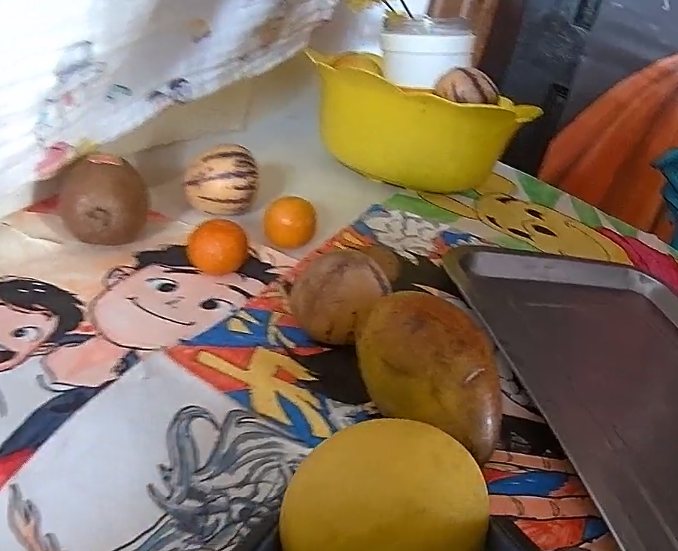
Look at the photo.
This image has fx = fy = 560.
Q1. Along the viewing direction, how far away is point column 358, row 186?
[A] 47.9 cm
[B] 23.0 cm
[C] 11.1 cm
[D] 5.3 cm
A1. A

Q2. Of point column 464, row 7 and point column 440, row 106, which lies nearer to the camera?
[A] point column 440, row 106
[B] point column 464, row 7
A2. A

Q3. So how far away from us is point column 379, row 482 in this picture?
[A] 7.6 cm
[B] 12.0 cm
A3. B

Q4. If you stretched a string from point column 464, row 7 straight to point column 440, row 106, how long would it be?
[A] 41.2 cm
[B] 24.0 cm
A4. B

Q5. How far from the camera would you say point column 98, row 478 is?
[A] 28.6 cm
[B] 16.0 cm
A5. B

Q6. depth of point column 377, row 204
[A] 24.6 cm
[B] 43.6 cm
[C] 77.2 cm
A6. B

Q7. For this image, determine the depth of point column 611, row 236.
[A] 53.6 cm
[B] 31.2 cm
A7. A

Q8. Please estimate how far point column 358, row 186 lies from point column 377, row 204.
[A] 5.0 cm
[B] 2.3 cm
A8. A

